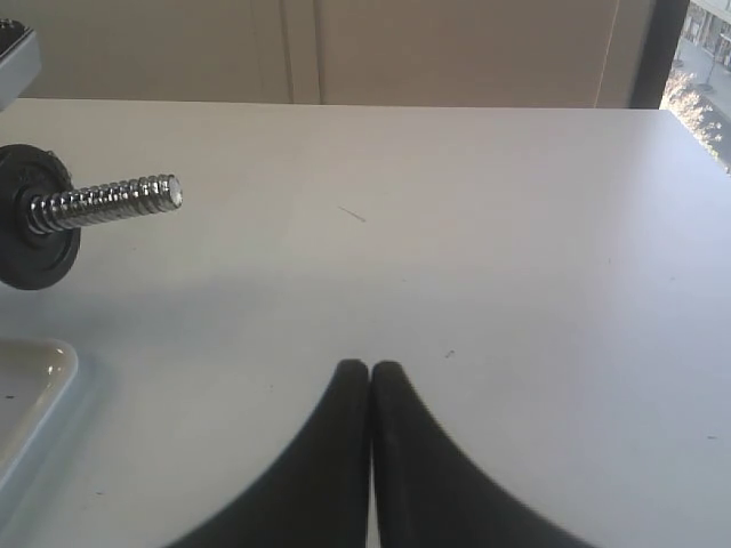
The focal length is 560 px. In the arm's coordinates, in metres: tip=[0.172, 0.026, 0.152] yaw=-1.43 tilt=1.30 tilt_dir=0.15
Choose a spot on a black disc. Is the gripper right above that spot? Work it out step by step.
Black disc: pixel (34, 262)
Where the gripper would land: below the image
Offset right in the image ≈ -0.190 m
Offset up in the image ≈ 0.180 m
Image right, in the arm's axes = (cos(yaw), sin(yaw)) = (cos(-1.43), sin(-1.43)) = (0.140, -0.990)
Image up, in the arm's axes = (-sin(yaw), cos(yaw)) = (0.990, 0.140)
Move = offset right * image right + offset up * image up = -0.190 * (0.140, -0.990) + 0.180 * (0.990, 0.140) = (0.152, 0.213) m
Target = tip + move = (0.172, 0.026) + (0.152, 0.213) = (0.324, 0.239) m
Length of the move = sqrt(0.152^2 + 0.213^2) = 0.262 m
Lined up (within 0.02 m)? 0.262 >= 0.02, so no
